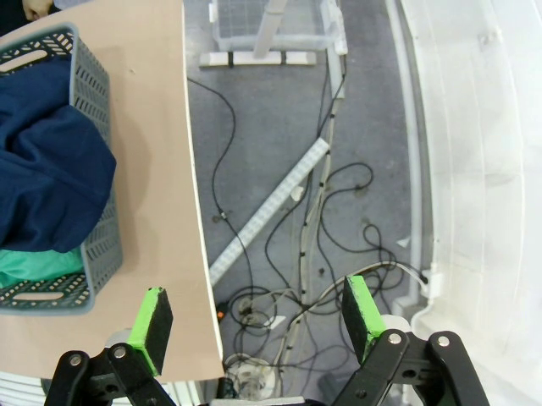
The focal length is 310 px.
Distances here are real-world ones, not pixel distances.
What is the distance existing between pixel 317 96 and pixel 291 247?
2.243 ft

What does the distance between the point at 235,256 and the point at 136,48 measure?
1.041 m

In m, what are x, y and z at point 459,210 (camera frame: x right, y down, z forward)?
(0.810, -0.004, 1.153)

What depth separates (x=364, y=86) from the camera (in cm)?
132.4

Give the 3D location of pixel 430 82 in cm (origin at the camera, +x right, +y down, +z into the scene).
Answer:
(74.7, -60.2, 121.8)

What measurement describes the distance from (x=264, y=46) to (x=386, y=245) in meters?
1.047

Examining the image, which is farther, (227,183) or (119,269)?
(227,183)

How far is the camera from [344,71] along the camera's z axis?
4.276ft

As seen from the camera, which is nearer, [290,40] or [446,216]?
[290,40]

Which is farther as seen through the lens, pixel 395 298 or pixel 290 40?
pixel 395 298

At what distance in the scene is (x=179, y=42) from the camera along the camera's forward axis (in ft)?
1.189

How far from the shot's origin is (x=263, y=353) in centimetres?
137.0

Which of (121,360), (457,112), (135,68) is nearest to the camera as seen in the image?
(121,360)

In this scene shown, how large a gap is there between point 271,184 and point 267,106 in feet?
1.120

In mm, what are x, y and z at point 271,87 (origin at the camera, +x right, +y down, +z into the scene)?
(3, -537, 1266)

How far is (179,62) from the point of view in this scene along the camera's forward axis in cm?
36.6

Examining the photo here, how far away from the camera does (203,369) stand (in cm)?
41.0

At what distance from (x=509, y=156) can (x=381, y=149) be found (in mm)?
621

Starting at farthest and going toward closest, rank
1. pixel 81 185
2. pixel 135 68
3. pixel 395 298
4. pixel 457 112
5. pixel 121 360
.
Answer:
pixel 395 298 > pixel 457 112 > pixel 135 68 > pixel 81 185 > pixel 121 360

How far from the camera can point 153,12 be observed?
1.152 ft

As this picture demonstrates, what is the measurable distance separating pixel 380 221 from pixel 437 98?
640mm

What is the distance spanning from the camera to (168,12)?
354mm

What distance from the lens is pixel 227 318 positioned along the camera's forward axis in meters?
1.329
